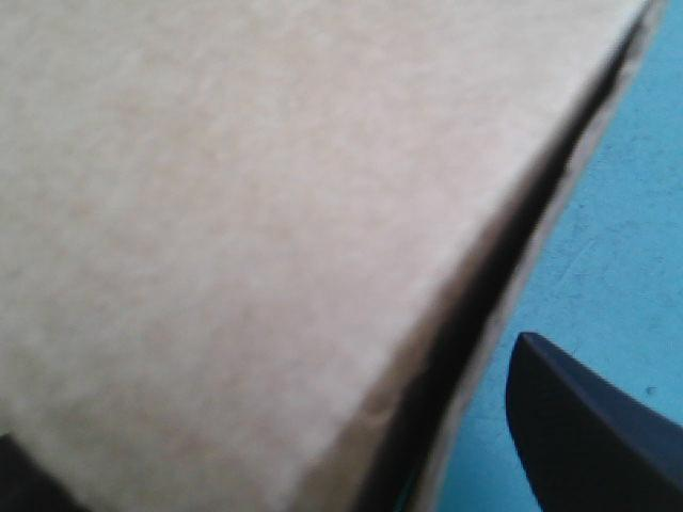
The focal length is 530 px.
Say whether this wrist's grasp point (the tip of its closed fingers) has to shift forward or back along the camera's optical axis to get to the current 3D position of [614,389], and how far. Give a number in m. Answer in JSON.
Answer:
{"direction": "back", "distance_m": 0.031}

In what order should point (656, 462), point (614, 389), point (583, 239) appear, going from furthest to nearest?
point (583, 239) → point (614, 389) → point (656, 462)

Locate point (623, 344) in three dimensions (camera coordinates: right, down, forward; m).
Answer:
(0.123, 0.049, 0.231)

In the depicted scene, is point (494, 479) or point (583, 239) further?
point (583, 239)

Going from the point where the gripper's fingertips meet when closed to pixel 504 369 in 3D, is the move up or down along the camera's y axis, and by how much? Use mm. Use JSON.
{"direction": "down", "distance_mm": 29}

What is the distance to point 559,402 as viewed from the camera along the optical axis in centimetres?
9.6

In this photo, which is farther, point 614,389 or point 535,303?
point 535,303

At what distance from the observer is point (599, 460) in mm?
83

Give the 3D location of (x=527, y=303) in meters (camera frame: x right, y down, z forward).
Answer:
(0.086, 0.033, 0.242)

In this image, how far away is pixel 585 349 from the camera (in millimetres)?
232

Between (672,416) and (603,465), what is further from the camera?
(672,416)

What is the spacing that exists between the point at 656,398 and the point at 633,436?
17.2cm

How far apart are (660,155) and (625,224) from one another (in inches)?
1.70

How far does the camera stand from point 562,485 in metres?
0.096

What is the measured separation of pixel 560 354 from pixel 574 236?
16.2 cm

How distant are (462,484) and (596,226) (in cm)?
13.3

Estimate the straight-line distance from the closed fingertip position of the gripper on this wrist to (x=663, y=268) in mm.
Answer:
189

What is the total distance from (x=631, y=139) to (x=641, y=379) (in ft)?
0.392

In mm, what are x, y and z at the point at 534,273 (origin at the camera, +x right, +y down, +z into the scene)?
(90, 20, 248)

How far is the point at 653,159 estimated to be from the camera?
26.3 centimetres

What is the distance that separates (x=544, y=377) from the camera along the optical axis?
102 mm

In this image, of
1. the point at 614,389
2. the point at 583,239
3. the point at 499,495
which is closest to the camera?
the point at 614,389

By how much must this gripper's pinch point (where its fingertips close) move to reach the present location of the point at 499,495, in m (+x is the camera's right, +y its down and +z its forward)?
(0.062, 0.074, 0.091)

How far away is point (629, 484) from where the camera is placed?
0.074 metres

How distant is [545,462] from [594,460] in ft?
0.064

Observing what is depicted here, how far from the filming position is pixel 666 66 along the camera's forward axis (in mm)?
282

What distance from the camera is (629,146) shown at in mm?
267
